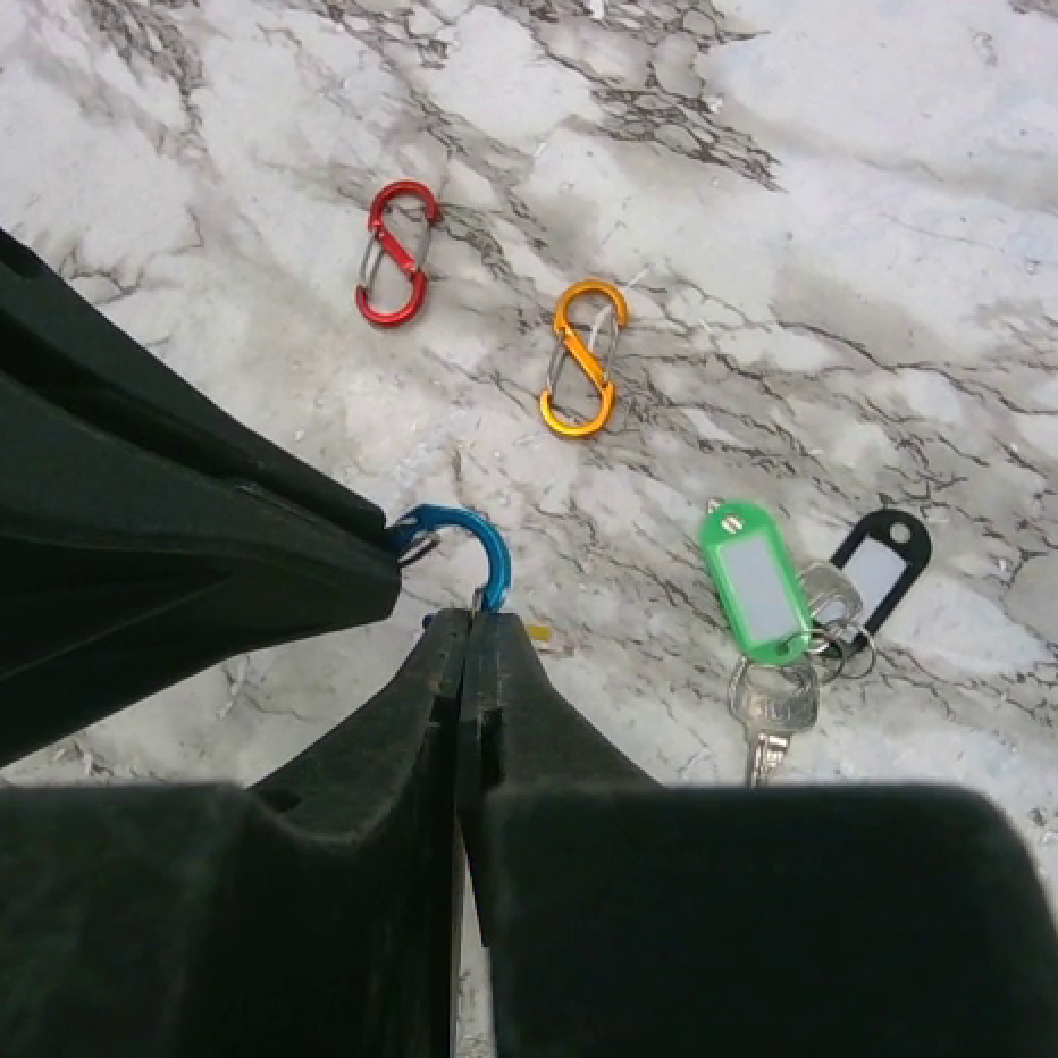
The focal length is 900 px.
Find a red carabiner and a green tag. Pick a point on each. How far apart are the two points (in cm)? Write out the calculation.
Red carabiner: pixel (382, 246), depth ≈ 29.5 cm
Green tag: pixel (745, 552), depth ≈ 25.9 cm
Offset in the image plane ≈ 14.9 cm
Depth offset = 29.5 - 25.9 = 3.6 cm
Distance = √(offset in the image plane² + depth offset²) = √(14.9² + 3.6²) = 15.3 cm
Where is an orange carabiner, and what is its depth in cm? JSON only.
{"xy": [568, 343], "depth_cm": 27.6}
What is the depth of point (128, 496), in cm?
10.2
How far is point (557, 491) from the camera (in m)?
0.273
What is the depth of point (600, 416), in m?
0.270
